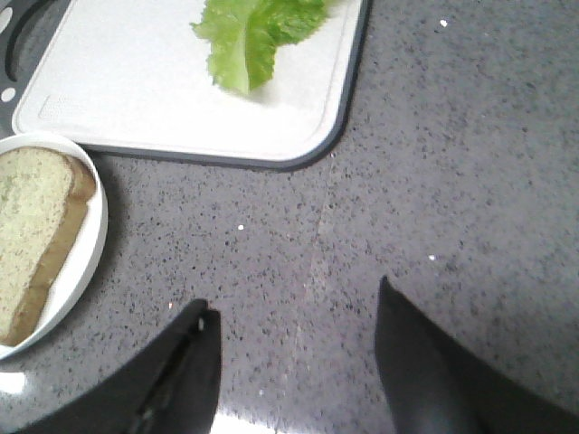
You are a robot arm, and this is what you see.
1. Is the cutting board at (164, 100) at a distance of less than 700 mm from the tips of the gripper fingers? Reply YES or NO.
YES
2. How far must you still advance to be level with the plate at (91, 235)?
199 mm
3. Should the TCP slide left or right to align with the plate at (91, 235)?
left
